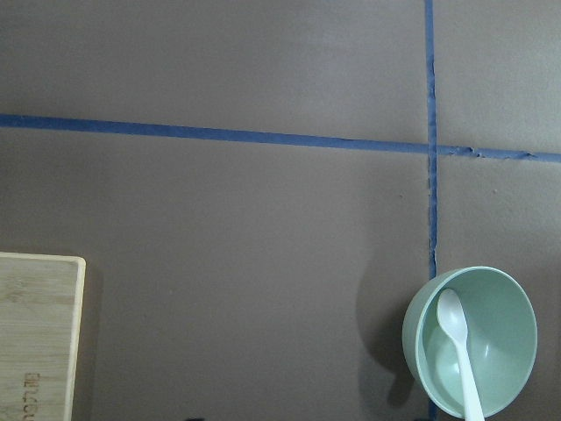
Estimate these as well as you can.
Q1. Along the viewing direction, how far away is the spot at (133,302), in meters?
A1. About 0.335 meters.

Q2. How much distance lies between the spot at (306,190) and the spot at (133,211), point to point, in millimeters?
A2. About 153 millimeters.

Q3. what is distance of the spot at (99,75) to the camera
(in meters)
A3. I'd estimate 0.333 meters.

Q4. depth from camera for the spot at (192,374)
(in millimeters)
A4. Its depth is about 346 millimeters.

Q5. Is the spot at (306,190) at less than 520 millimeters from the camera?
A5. yes

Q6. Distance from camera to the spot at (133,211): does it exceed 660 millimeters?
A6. no

